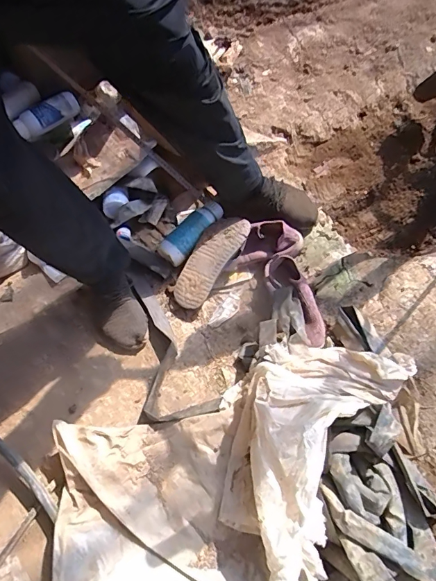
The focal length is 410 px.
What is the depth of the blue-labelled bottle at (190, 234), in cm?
104.7
